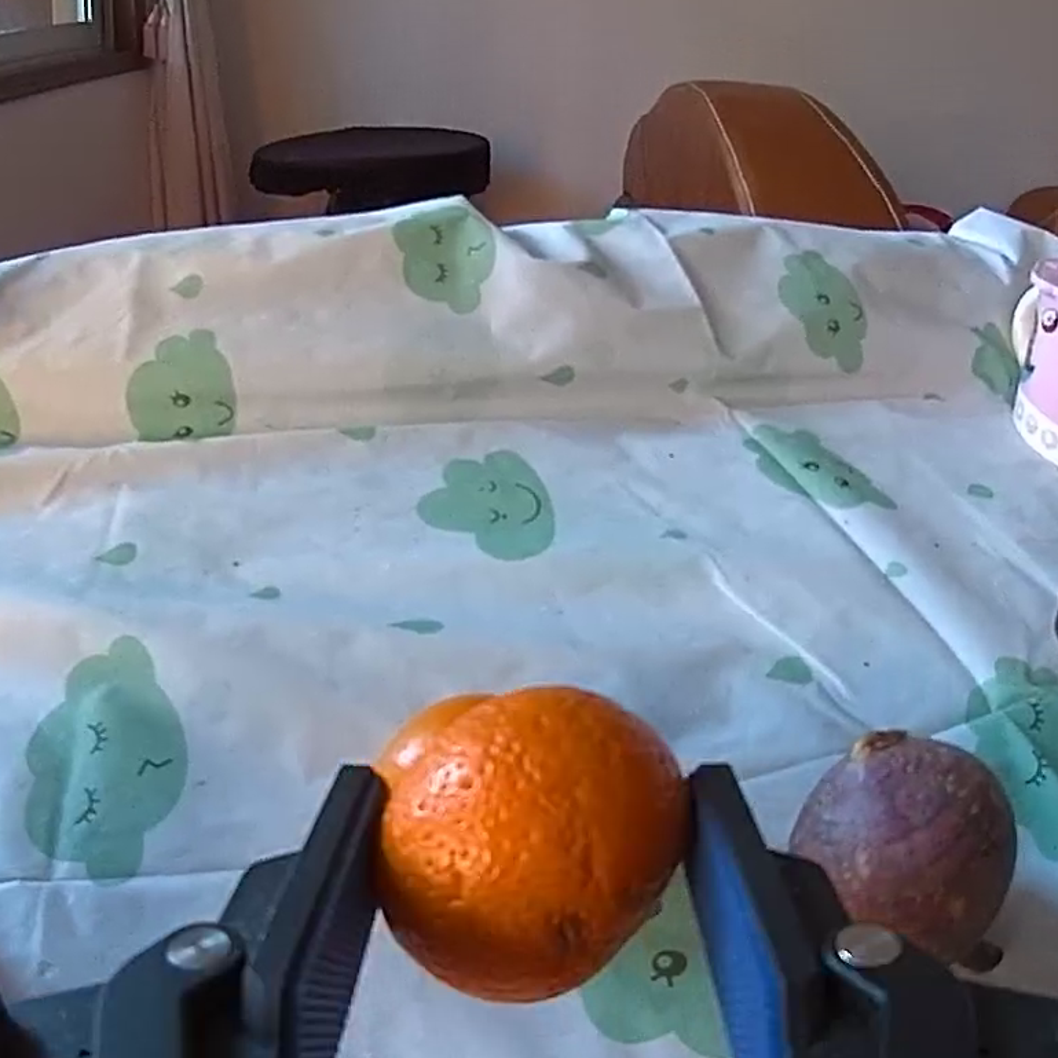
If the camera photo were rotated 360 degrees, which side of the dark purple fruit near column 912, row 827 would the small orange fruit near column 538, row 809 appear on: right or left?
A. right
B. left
B
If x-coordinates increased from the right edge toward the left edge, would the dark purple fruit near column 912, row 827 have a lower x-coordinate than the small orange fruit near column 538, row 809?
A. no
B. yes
B
